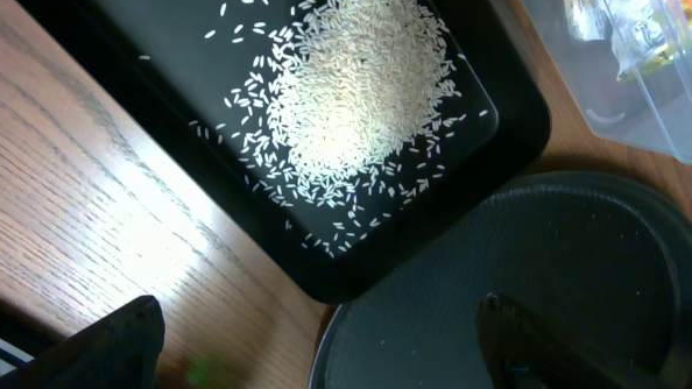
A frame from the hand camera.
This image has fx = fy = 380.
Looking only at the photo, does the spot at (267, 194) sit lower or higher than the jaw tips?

In the photo, the spot at (267, 194) appears higher than the jaw tips.

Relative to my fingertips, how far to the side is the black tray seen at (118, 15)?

Just about 11.8 cm to the left.

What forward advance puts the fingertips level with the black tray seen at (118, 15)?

Around 16.4 cm to go.

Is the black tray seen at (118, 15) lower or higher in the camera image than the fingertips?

The black tray seen at (118, 15) is higher in the camera image.

